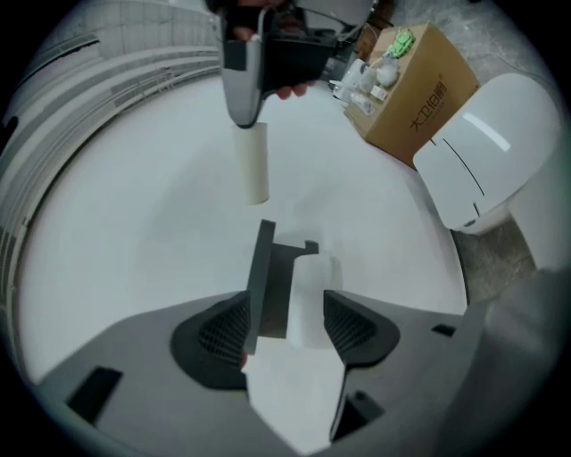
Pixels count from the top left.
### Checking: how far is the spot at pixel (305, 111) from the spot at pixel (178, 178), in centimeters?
About 79.6 cm apart.

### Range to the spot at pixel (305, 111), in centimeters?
Somewhere near 66.0 cm.

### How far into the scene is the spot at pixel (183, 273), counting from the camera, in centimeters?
Its depth is about 18.9 cm.

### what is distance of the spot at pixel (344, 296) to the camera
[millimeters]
It's about 77 mm away.

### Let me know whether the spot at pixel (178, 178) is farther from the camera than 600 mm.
no

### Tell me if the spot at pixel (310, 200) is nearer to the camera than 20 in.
yes

